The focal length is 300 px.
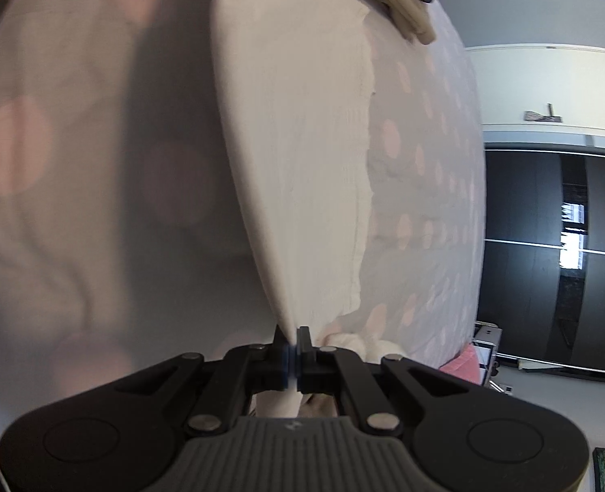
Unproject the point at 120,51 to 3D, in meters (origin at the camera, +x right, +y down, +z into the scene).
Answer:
(-0.148, -0.164, 0.179)

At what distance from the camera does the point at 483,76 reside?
6.491 ft

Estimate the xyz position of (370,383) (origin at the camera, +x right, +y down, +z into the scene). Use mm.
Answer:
(18, 36, 72)

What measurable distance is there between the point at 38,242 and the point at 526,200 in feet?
8.727

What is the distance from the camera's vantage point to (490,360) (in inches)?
57.24

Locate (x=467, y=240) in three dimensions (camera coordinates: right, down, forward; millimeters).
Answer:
(639, -29, 1056)

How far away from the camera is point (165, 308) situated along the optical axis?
237 millimetres

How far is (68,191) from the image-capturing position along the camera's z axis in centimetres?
17.1

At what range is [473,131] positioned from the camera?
1120 mm

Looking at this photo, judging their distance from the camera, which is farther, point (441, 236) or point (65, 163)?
point (441, 236)

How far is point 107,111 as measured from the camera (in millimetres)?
183

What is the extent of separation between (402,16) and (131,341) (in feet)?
2.391

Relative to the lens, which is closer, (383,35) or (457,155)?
(383,35)

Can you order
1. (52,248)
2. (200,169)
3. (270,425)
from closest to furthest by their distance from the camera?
(270,425) → (52,248) → (200,169)

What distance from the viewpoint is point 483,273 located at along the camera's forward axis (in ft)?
7.061

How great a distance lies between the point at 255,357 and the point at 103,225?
17.5 centimetres

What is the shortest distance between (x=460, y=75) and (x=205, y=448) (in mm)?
1408

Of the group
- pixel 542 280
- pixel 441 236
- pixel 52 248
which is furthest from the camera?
pixel 542 280

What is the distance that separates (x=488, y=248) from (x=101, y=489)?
8.534 ft

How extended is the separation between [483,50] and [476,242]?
6.777 feet

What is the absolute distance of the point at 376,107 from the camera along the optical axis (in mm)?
475

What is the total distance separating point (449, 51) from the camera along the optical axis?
3.001ft

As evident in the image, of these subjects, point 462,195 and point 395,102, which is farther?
point 462,195
